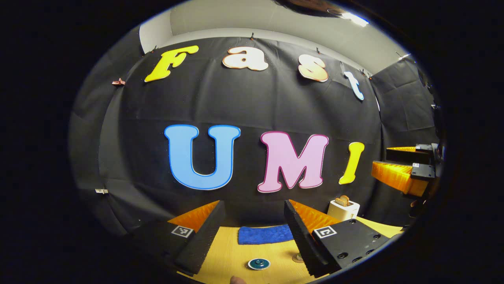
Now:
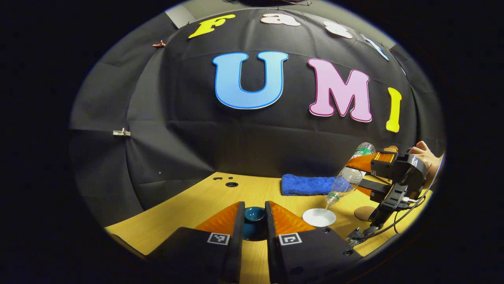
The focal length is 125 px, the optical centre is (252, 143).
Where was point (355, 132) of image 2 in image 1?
[303, 195]
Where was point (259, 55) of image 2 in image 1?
[210, 131]
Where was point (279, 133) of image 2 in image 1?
[230, 205]
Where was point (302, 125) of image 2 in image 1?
[252, 198]
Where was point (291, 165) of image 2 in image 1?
[243, 222]
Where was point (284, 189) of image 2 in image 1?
[240, 241]
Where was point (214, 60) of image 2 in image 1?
[166, 132]
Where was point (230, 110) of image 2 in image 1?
[187, 187]
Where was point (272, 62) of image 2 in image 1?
[222, 142]
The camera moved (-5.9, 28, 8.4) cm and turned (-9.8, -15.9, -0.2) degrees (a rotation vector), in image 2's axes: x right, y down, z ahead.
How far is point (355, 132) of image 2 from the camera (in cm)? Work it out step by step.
Same point in image 1: (303, 195)
Lens distortion: too large to triangulate
Depth by eye ≈ 42.9 cm
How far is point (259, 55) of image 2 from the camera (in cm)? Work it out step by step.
Same point in image 1: (210, 131)
Lens distortion: too large to triangulate
Depth by eye ≈ 40.3 cm
